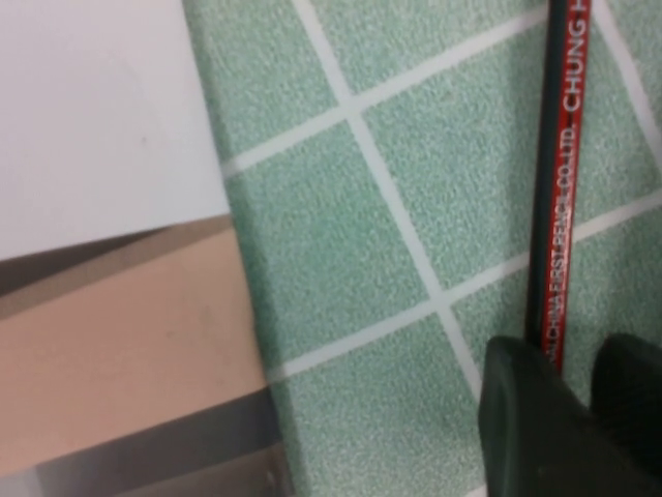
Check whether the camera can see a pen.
Yep
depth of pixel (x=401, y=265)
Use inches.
Around 4.5 inches
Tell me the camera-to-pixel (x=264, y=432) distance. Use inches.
Around 4.6 inches
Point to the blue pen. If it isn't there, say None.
None
